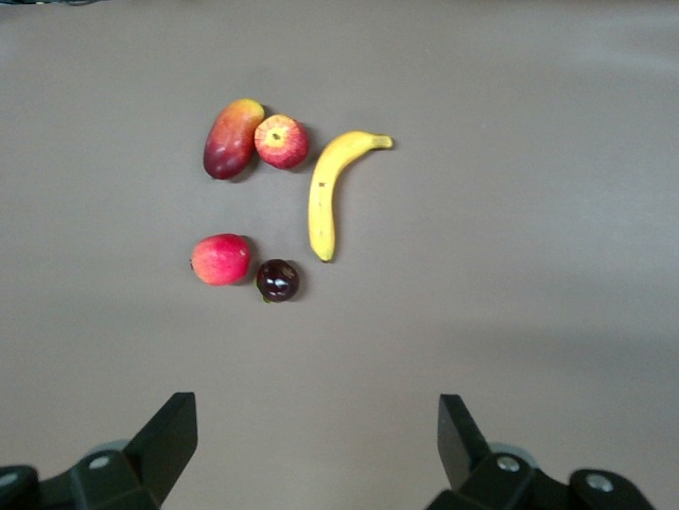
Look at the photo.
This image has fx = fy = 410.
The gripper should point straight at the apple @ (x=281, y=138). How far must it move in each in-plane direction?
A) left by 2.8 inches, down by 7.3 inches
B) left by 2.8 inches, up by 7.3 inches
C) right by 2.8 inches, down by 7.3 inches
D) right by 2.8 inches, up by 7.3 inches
B

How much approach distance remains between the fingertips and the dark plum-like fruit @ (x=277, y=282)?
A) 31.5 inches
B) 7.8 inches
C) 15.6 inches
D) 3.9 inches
C

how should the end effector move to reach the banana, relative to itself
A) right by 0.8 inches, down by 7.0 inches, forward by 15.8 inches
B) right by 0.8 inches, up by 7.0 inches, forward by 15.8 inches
B

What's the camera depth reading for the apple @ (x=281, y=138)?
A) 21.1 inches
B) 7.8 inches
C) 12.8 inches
A

